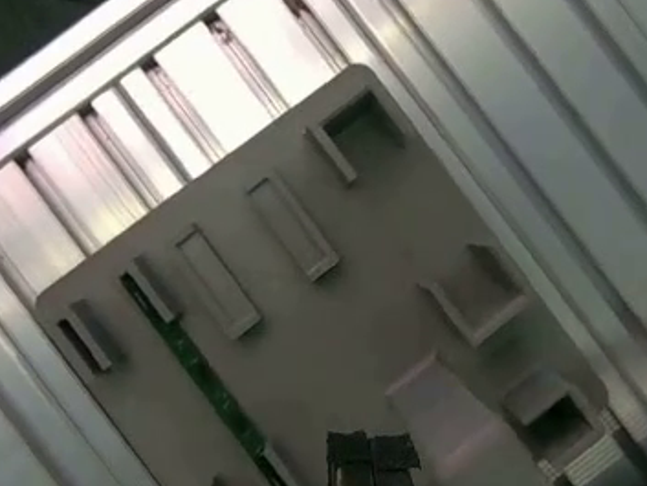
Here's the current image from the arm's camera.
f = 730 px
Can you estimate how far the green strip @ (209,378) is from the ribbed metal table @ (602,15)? 27.3 centimetres
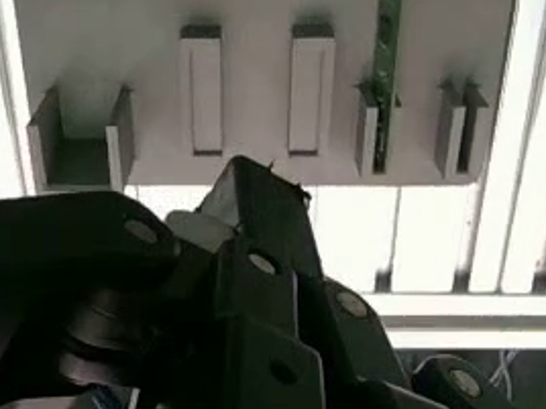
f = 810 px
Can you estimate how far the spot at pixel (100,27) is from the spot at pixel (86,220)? 25.0 centimetres
